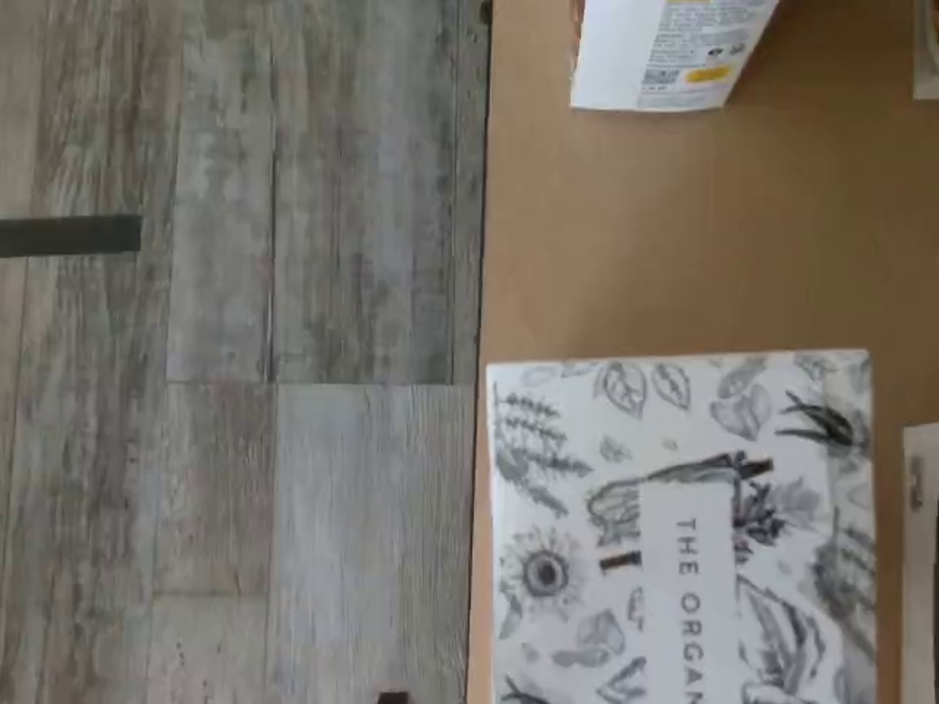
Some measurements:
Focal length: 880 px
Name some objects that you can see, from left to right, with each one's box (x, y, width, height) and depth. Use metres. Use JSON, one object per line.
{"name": "white patterned box", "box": [487, 351, 389, 353], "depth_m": 0.141}
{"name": "white carton", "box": [571, 0, 207, 111], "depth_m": 0.289}

